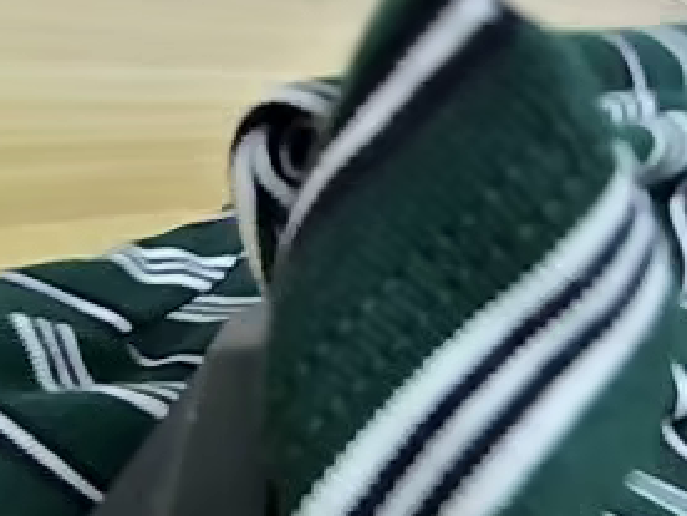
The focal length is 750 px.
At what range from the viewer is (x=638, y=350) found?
0.049 metres

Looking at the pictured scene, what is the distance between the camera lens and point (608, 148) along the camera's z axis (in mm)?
45

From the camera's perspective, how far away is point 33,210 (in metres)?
0.189

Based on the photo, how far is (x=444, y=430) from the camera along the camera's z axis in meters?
0.047

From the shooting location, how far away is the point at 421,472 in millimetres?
47

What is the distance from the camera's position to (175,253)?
0.449 ft

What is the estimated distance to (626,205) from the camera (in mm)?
46

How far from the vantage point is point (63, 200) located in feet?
0.642
